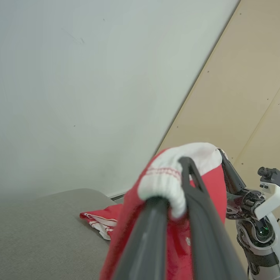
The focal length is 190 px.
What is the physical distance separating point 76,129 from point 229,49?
96.2 cm

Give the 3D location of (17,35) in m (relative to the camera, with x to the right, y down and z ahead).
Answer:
(-0.307, -0.266, 0.513)

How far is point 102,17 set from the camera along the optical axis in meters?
0.64

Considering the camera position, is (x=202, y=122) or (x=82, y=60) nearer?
(x=82, y=60)

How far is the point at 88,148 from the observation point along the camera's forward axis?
0.91m

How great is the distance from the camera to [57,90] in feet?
2.21

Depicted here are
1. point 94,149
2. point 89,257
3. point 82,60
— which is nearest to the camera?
point 89,257

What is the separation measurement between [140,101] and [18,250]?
0.75 metres

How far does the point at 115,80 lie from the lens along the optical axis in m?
0.82

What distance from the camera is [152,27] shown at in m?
0.80

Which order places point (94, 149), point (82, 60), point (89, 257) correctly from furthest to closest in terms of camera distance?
1. point (94, 149)
2. point (82, 60)
3. point (89, 257)

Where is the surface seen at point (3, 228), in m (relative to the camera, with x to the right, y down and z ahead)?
(-0.316, 0.206, 0.489)

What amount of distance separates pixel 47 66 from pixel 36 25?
0.373ft

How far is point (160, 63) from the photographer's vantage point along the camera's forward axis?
957mm

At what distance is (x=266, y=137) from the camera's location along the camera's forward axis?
0.96 m

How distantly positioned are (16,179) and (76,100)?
0.34m

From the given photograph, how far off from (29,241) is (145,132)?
76.5cm

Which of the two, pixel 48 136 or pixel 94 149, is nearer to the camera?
pixel 48 136

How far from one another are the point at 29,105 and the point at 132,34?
1.495 ft

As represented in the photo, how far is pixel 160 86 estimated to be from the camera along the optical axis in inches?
41.45

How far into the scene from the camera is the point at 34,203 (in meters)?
0.63

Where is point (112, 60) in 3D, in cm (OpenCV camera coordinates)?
(-10.6, -31.2, 75.8)

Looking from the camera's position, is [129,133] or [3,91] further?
[129,133]
